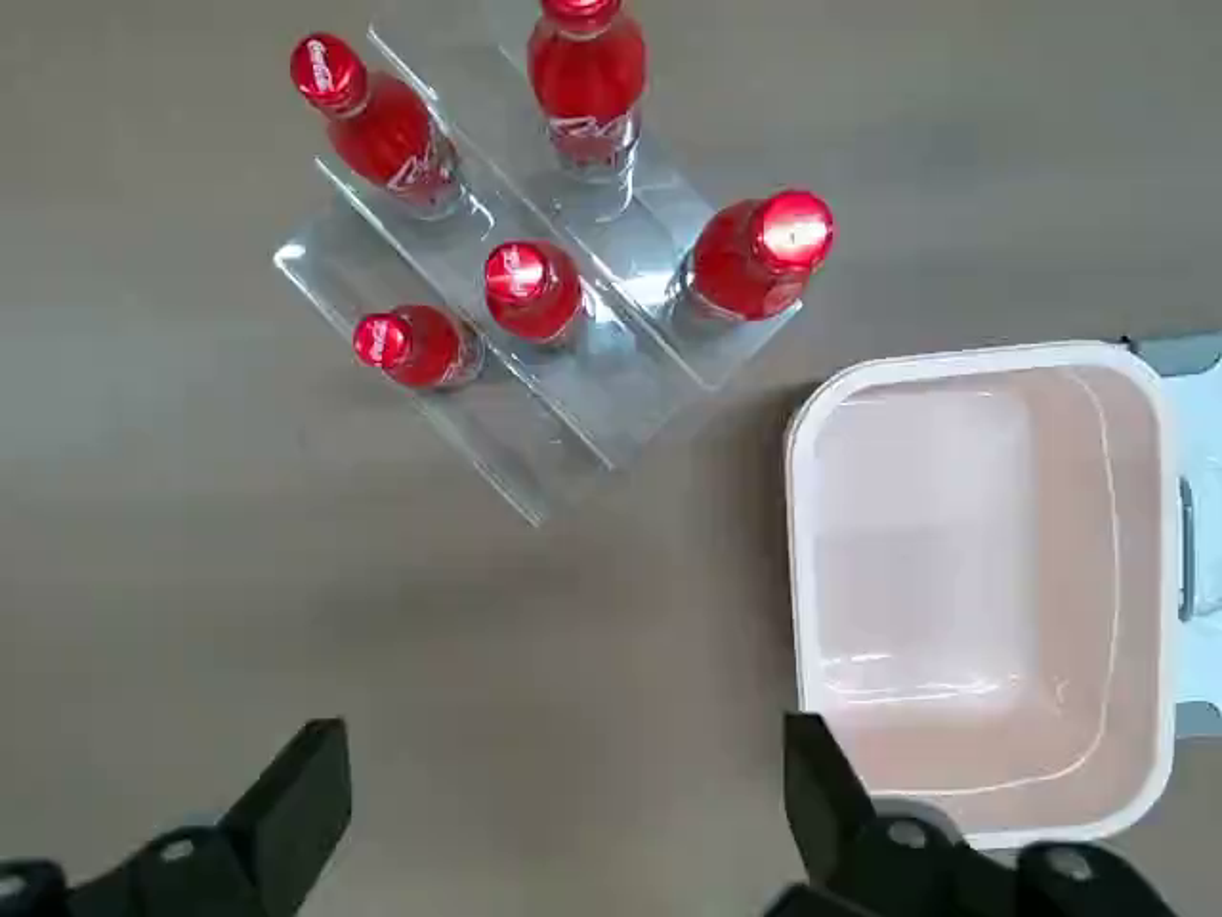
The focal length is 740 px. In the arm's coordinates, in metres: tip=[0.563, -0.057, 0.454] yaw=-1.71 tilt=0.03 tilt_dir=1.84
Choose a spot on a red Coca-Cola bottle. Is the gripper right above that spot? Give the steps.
Red Coca-Cola bottle: pixel (417, 344)
Spot straight below the gripper: (618, 460)
Offset right in the image ≈ -0.102 m
Offset up in the image ≈ 0.087 m
Image right, in the arm's axes = (cos(yaw), sin(yaw)) = (cos(-1.71), sin(-1.71)) = (-0.139, -0.990)
Image up, in the arm's axes = (-sin(yaw), cos(yaw)) = (0.990, -0.139)
Move = offset right × image right + offset up × image up = -0.102 × (-0.139, -0.990) + 0.087 × (0.990, -0.139) = (0.100, 0.089) m
New position = tip + move = (0.563, -0.057) + (0.100, 0.089) = (0.663, 0.032) m
Length of the move = √(0.100² + 0.089²) = 0.134 m
Lined up (within 0.02 m)? 0.134 ≥ 0.02, so no
